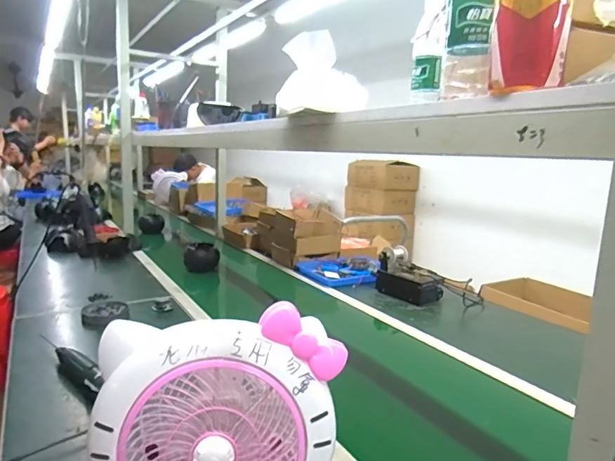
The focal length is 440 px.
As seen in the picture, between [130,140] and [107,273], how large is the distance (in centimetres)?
61.5

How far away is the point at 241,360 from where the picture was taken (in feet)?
1.495

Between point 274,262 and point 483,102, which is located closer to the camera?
point 483,102

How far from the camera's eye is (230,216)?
2.357 m

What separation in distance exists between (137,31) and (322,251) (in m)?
1.603

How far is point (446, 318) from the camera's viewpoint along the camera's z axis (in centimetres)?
135.2

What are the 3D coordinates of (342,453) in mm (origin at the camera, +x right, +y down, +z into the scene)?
(51, 329, 649)

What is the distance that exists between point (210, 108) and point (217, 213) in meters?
1.041

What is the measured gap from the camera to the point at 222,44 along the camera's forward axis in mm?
2144

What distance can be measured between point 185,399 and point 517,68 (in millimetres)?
462

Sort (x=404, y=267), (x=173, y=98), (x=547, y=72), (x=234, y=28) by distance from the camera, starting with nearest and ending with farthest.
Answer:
(x=547, y=72) → (x=404, y=267) → (x=173, y=98) → (x=234, y=28)

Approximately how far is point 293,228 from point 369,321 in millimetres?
429

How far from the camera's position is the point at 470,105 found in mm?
443

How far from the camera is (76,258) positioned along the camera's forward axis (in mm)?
1847

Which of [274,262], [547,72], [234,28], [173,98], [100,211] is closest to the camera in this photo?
[547,72]

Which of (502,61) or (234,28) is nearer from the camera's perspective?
(502,61)

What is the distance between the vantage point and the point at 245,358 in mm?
457

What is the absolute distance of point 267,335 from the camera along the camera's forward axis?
471 mm

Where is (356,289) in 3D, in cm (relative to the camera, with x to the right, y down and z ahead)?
(16.0, 19.5, 144.1)

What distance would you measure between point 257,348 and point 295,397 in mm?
67

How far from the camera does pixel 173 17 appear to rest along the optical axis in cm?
214.0

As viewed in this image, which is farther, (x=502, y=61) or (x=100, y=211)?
(x=100, y=211)

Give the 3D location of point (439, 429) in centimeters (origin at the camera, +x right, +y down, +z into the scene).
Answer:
(26.6, 40.1, 88.9)
